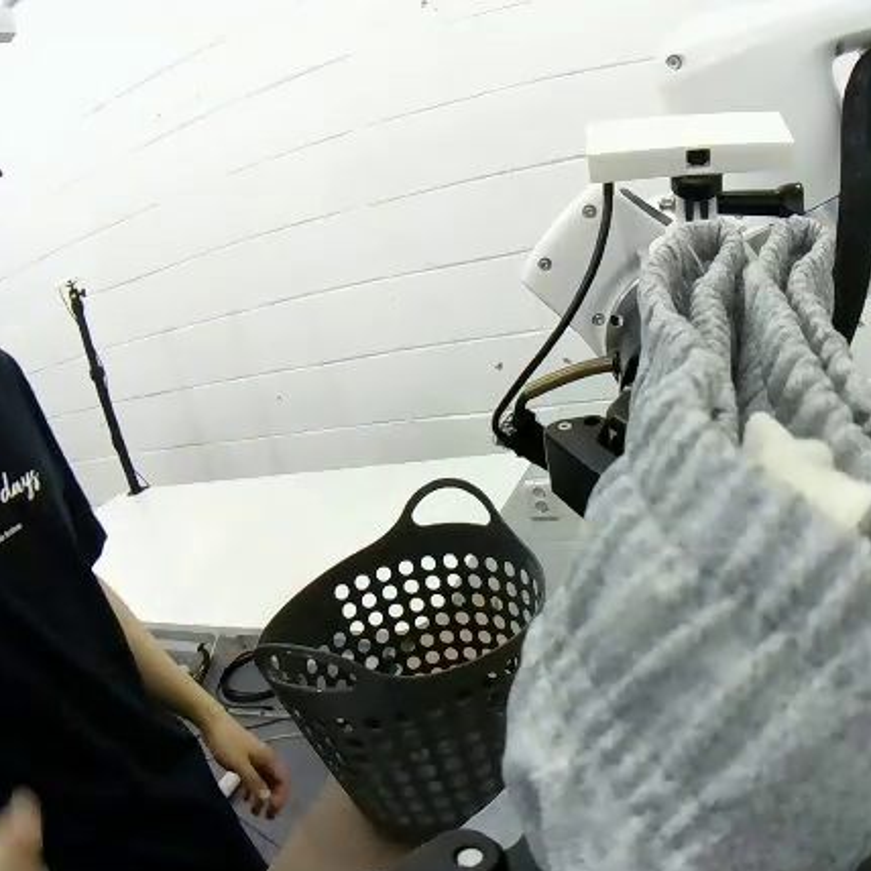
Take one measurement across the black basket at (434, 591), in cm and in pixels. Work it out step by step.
Real size ≈ 23.1 cm
Opposite edges: (321, 756), (542, 573)
Size in the image = √((542 − 321)² + (756 − 573)²) = 287 px
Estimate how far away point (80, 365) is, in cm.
226.0
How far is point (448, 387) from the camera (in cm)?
191.5
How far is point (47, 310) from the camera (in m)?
2.21
